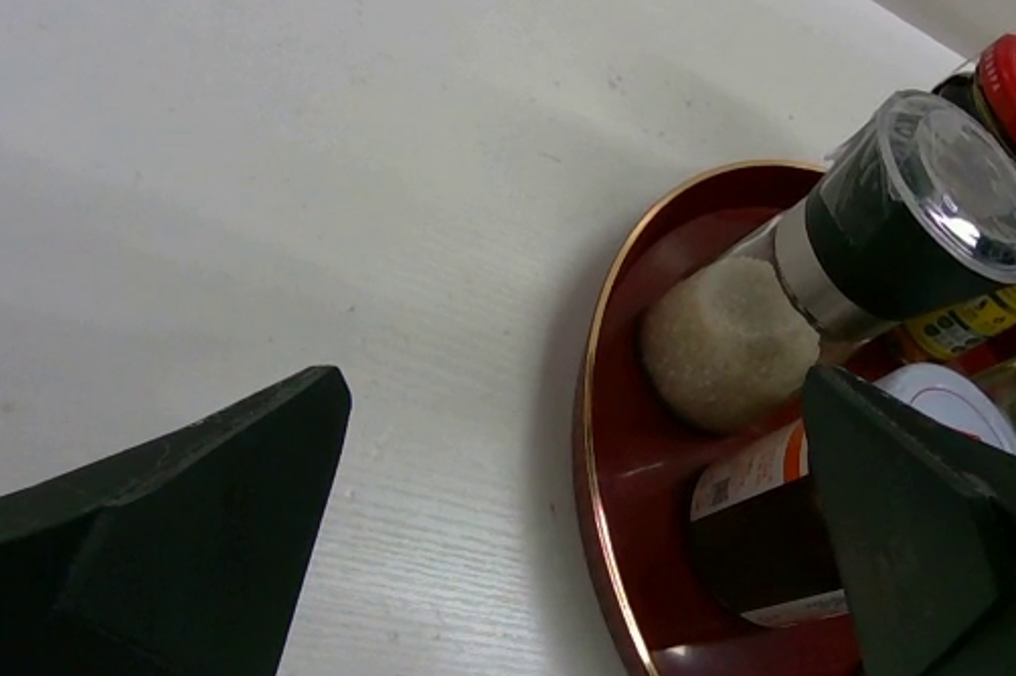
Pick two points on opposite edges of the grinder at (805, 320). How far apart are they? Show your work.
Real span ≈ 13.7 cm
Edge pixels: (688, 422), (1004, 150)
Span in the image = sqrt((1004 - 688)^2 + (422 - 150)^2) = 417 px
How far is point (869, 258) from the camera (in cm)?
21.5
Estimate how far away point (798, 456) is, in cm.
23.4
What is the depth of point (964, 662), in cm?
8.6
